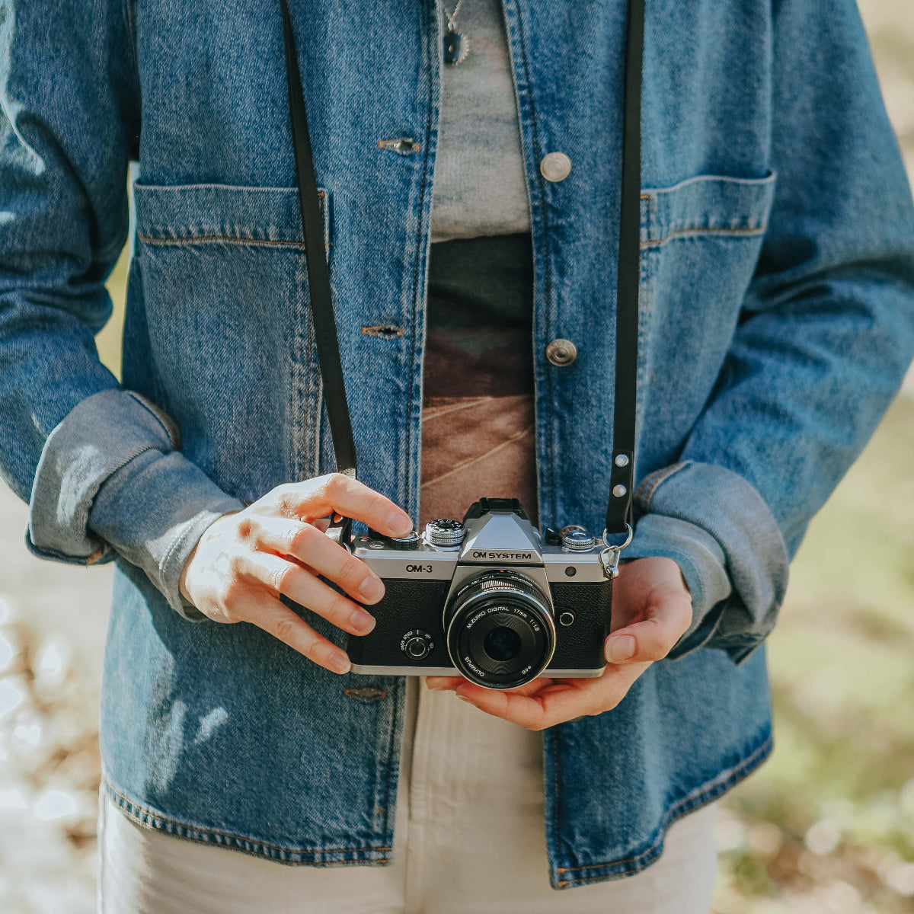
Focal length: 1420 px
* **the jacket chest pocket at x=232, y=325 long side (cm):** 17.0
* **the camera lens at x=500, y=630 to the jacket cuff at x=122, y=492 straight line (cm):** 21.4
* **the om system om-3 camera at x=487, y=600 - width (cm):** 12.4
